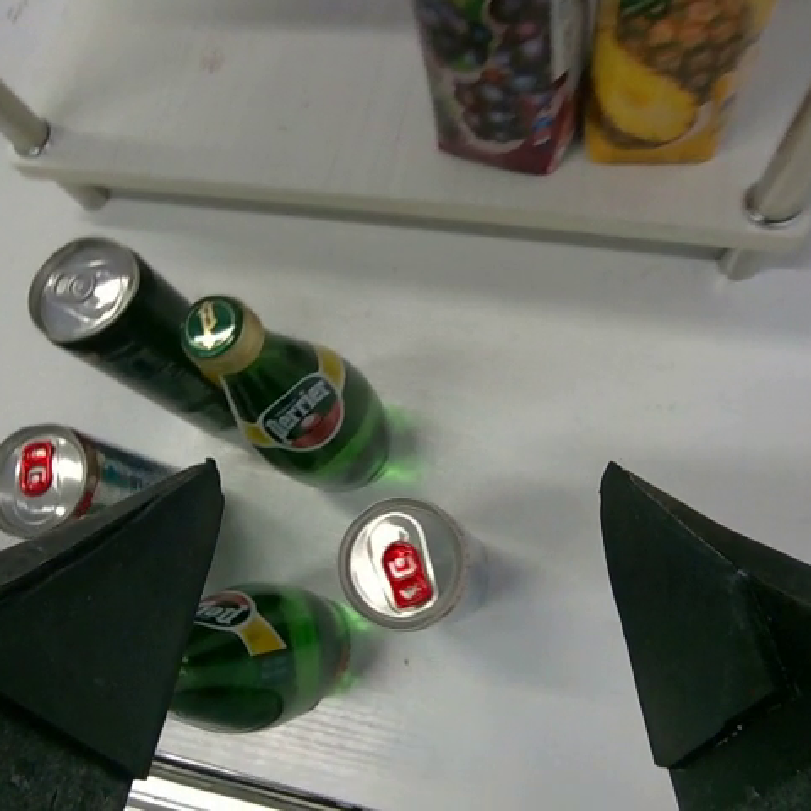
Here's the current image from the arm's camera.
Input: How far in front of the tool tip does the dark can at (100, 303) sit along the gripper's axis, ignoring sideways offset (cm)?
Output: approximately 14.2 cm
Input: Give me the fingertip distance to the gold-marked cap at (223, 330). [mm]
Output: approximately 121 mm
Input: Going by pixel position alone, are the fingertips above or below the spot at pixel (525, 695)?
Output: above
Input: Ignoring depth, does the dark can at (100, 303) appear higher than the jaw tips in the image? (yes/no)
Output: yes
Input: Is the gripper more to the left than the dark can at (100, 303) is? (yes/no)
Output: no
